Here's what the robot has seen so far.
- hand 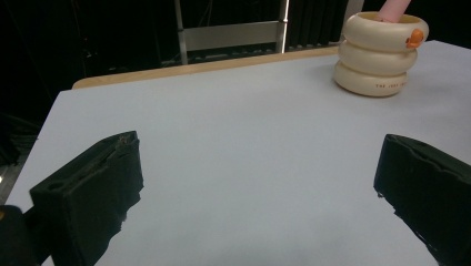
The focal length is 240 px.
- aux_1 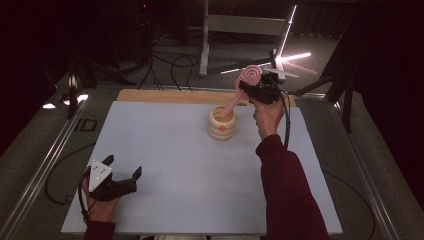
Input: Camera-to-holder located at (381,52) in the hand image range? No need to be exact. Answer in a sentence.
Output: The holder located at (381,52) in the hand image has a depth from the camera of 0.31 meters.
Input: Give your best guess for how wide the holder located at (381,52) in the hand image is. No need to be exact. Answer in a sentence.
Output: For the holder located at (381,52) in the hand image, the width is 0.10 meters.
